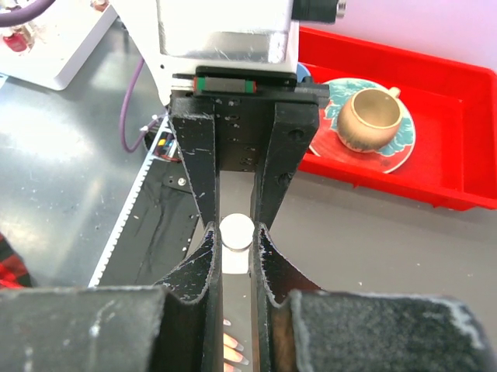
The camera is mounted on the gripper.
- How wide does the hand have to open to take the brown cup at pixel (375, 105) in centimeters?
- about 10.1 centimeters
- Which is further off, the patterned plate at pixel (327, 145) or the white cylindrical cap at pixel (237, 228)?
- the patterned plate
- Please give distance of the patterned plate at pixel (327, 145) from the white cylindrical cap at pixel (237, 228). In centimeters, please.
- about 46.6 centimeters
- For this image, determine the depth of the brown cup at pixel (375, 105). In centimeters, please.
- about 52.8 centimeters
